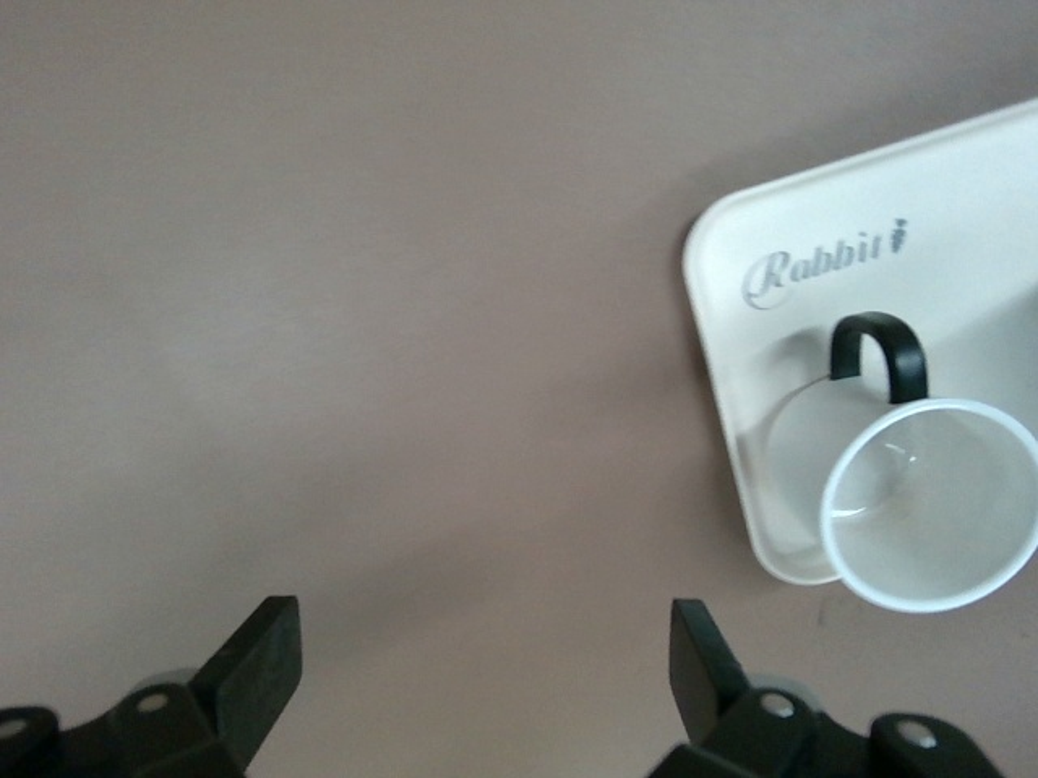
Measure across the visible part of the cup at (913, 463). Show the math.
Real size ≈ 8.9 cm
Opposite edges: (830, 560), (970, 399)
Size in the image = √((970 - 830)² + (560 - 399)²) = 213 px
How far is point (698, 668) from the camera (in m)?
0.12
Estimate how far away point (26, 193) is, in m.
0.33
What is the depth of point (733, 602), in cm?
36.8
